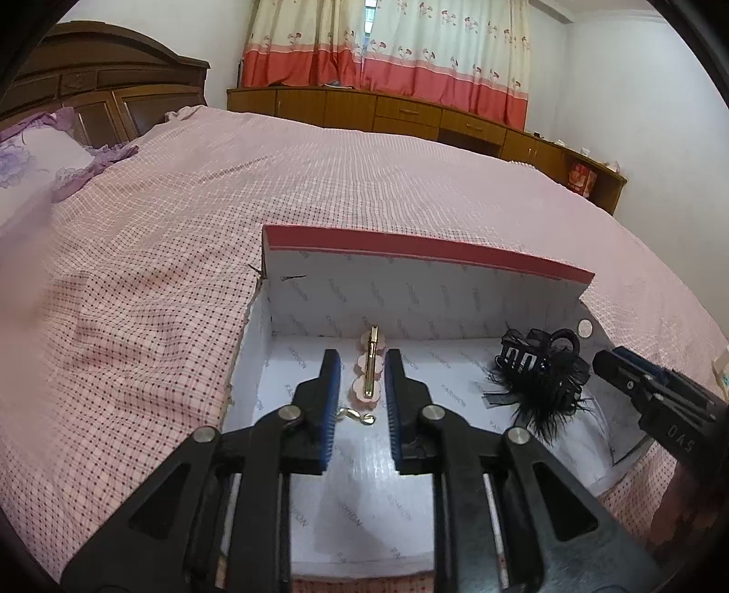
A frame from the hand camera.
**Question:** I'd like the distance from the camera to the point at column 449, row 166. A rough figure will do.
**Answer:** 739 millimeters.

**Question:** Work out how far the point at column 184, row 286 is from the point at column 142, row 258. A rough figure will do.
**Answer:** 70 millimeters

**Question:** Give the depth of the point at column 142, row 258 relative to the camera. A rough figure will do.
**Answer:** About 217 millimeters from the camera.

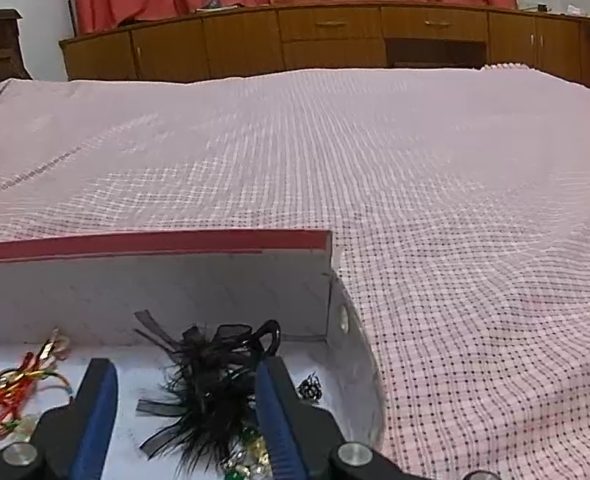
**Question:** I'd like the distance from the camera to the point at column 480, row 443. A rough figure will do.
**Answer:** 206 millimeters.

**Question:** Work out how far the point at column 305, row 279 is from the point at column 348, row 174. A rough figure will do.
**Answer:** 290 millimeters

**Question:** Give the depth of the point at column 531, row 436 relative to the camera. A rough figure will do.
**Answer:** About 206 millimeters from the camera.

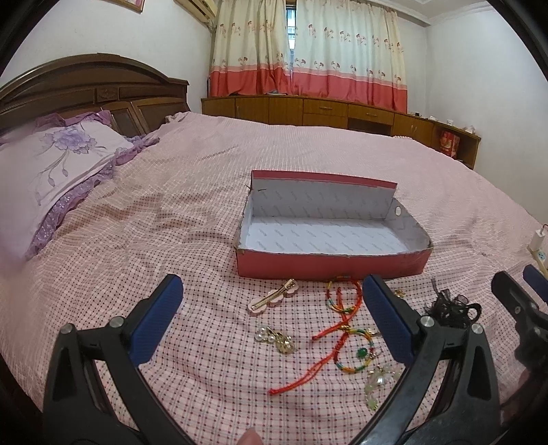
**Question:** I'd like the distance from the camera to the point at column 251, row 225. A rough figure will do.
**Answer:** 358 millimeters.

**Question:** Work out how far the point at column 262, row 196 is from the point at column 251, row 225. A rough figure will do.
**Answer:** 55 millimeters

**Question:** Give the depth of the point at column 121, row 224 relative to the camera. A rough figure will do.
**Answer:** About 327 millimeters from the camera.

